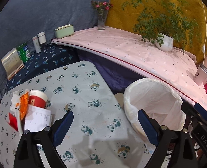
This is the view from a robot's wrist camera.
The panda-cloth table near x=79, y=93 lies at roughly 28 centimetres from the camera.
Relative to the camera, the red paper cup near x=37, y=99 sits at a depth of 20 centimetres.
When the surface at x=122, y=110 and the surface at x=113, y=53 are compared by camera distance, the farther is the surface at x=113, y=53.
Comparing the surface at x=49, y=105 with the surface at x=122, y=51, the object at greater depth is the surface at x=122, y=51.
From the lens, the surface at x=50, y=42 is about 76 centimetres away.
Along the camera's viewing axis, the surface at x=113, y=130 is 20 centimetres out.
